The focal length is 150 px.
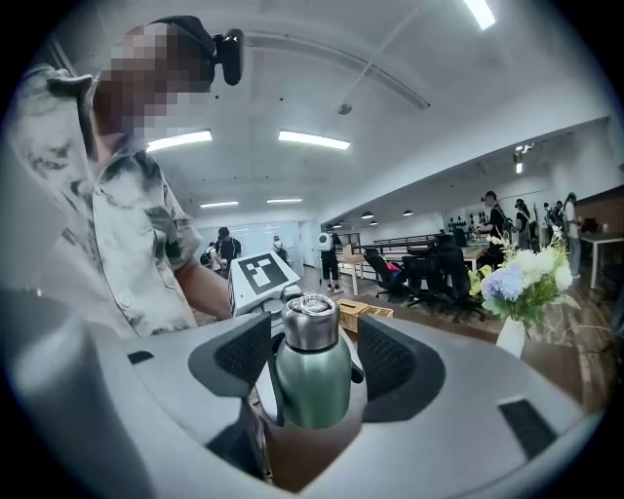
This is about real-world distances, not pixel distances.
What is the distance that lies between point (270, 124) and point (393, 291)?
12.928 ft

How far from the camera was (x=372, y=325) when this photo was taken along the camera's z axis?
0.233 ft

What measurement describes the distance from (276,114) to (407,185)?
2866mm

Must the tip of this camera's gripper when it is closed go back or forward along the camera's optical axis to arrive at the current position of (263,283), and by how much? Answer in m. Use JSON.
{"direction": "forward", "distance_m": 0.068}

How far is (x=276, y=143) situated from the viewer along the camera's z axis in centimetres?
282.3

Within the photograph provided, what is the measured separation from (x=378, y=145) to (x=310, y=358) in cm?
401.3

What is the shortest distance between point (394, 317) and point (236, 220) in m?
5.740

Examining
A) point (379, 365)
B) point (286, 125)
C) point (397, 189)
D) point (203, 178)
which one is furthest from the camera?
point (203, 178)

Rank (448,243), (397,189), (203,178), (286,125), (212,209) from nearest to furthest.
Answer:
(448,243)
(286,125)
(397,189)
(203,178)
(212,209)

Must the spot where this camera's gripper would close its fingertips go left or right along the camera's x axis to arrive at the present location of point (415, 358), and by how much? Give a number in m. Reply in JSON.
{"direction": "right", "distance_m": 0.045}

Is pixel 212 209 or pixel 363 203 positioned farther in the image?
pixel 212 209

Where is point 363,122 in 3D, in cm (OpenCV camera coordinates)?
(96.9, -250.5, 240.1)

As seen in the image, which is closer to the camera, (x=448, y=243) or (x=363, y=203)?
(x=448, y=243)

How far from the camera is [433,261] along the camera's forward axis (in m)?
1.551

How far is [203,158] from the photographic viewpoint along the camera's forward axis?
264.1 cm

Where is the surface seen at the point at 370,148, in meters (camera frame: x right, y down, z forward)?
(1.366, -2.386, 3.122)

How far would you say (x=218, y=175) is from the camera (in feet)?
11.487

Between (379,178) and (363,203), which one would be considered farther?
(363,203)

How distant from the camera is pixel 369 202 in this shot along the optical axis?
378.4 cm

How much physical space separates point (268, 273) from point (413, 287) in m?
2.321

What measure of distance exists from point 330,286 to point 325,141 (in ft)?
10.300

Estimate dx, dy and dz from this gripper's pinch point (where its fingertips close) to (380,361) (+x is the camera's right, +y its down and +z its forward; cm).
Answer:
(4.1, 0.8, -4.5)

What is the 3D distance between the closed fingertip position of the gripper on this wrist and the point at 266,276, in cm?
9.7

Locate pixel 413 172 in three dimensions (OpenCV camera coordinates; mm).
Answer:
(1938, -1430, 2416)

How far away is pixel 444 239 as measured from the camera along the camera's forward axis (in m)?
1.400

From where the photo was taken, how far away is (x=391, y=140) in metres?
2.597

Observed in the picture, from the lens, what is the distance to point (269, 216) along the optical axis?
219.69 inches
